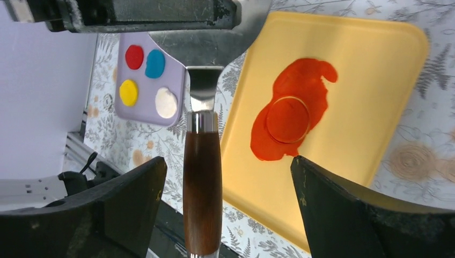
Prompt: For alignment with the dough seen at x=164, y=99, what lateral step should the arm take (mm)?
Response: 132 mm left

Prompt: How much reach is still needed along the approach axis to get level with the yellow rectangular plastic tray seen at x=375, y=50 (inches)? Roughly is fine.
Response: 7 in

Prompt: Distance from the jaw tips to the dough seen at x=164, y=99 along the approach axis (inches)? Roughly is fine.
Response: 11 in

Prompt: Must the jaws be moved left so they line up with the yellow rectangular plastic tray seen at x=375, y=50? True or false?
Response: False

